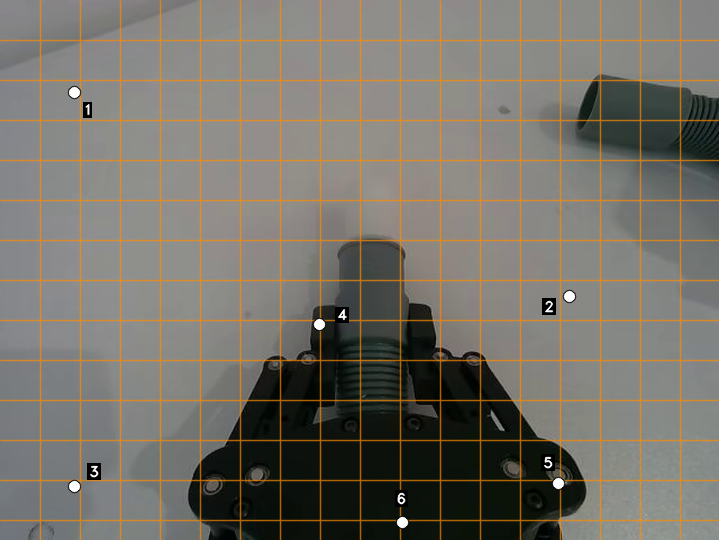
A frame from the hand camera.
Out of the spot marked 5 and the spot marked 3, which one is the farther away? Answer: spot marked 3
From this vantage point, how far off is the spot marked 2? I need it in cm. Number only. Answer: 17.0
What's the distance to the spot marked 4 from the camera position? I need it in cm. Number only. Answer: 15.3
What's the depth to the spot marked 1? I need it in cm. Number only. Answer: 20.7
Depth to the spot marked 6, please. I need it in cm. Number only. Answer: 8.8
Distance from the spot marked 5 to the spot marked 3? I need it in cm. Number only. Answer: 13.5
